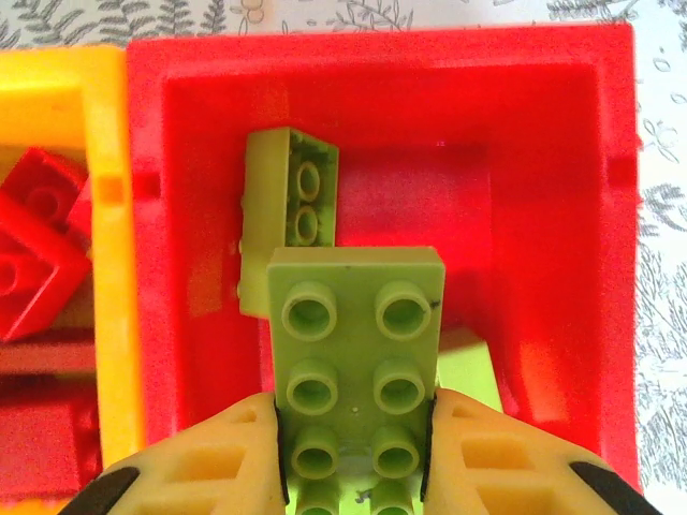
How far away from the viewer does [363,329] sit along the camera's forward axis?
3.04 inches

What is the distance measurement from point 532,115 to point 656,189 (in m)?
0.09

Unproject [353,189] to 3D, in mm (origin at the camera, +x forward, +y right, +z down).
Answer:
(172, 3, -28)

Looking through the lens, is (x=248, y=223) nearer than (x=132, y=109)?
No

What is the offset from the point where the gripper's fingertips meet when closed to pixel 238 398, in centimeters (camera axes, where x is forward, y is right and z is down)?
(5.2, -3.9, 1.3)

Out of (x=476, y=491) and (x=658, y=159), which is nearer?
(x=476, y=491)

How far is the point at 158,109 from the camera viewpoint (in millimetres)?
97

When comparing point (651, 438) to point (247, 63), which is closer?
point (247, 63)

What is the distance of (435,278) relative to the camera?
74 mm

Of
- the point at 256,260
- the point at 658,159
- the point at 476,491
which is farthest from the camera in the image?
the point at 658,159

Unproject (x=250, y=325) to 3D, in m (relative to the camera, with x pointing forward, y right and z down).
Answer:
(0.162, -0.037, 0.026)

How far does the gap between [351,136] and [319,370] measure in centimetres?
9.9

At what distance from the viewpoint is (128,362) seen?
0.335 feet

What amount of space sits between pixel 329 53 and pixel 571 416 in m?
0.11

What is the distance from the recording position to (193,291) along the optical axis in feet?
0.36

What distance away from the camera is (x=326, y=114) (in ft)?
0.42

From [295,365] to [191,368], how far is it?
0.04 meters

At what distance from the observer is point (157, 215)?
99 mm

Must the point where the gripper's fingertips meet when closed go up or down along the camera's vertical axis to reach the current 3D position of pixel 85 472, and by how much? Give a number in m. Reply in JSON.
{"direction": "down", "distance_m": 0.041}

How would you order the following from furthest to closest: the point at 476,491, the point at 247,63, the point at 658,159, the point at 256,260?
the point at 658,159
the point at 256,260
the point at 247,63
the point at 476,491

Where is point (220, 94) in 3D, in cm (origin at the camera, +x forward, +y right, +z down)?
(10.7, -3.2, -4.2)

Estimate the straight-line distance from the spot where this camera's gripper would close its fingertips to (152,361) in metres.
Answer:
0.05

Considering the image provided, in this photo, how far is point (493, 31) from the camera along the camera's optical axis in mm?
96

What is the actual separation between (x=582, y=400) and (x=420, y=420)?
0.06 m

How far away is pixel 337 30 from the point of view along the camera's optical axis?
17.3 centimetres

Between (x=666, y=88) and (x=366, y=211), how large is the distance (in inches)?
5.24

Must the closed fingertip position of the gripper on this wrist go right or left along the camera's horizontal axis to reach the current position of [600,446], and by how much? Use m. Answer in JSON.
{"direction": "right", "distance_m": 0.061}
